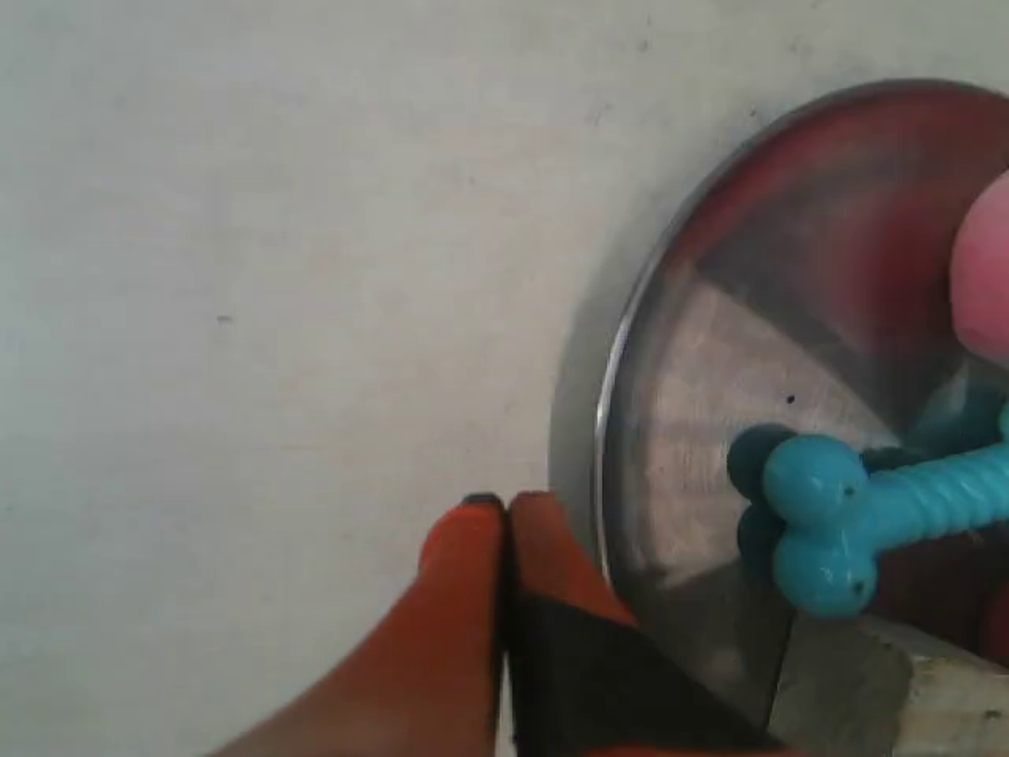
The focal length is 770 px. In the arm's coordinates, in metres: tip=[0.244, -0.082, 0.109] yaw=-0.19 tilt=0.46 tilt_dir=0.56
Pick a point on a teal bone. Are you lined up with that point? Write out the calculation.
Teal bone: at (885, 513)
Where the gripper would land: (373, 431)
Error right in the picture ≈ 0.151 m
Error up in the picture ≈ -0.028 m
Picture right, in the arm's axes = (cos(yaw), sin(yaw)) = (cos(-0.19), sin(-0.19)) = (0.982, -0.189)
Picture up, in the arm's axes = (-sin(yaw), cos(yaw)) = (0.189, 0.982)
Move = error right · picture right + error up · picture up = 0.151 · (0.982, -0.189) + (-0.028) · (0.189, 0.982) = (0.143, -0.056) m
New position = tip + move = (0.244, -0.082) + (0.143, -0.056) = (0.387, -0.138) m
Length of the move = √(0.143² + (-0.056)²) = 0.154 m
Lined up (within 0.02 m)? 0.154 ≥ 0.02, so no
